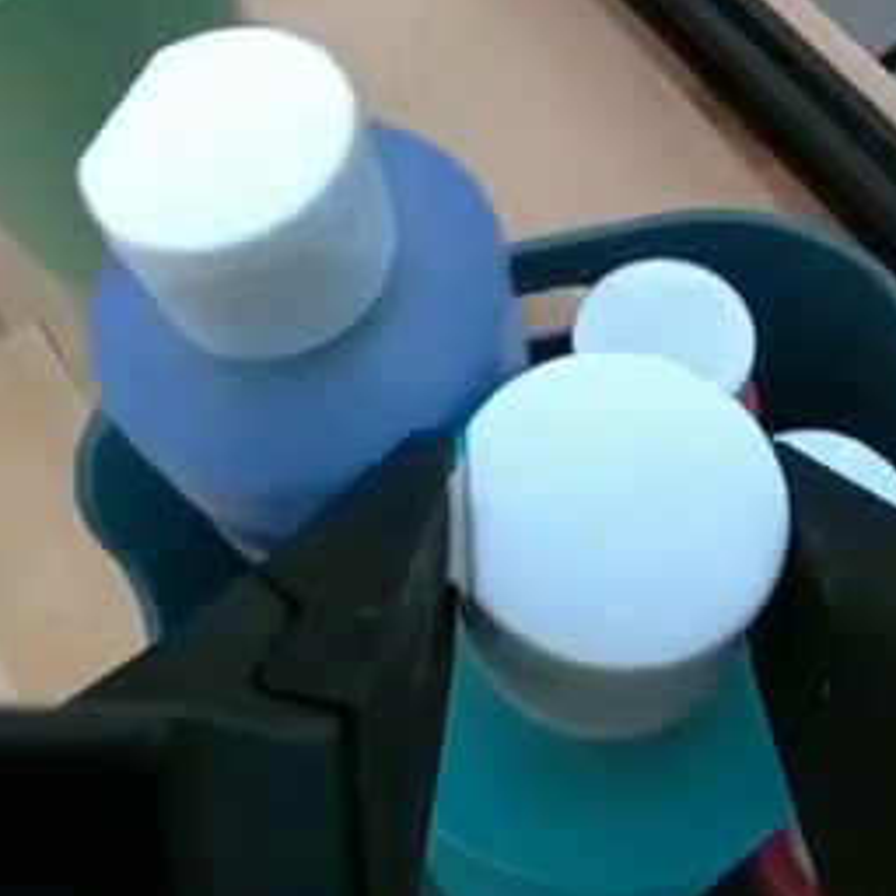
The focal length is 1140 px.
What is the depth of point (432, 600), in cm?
8.2
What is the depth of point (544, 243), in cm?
19.7
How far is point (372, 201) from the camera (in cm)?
10.6
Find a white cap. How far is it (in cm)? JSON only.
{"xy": [232, 180], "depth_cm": 9.8}
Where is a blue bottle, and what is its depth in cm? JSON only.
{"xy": [302, 306], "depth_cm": 10.5}
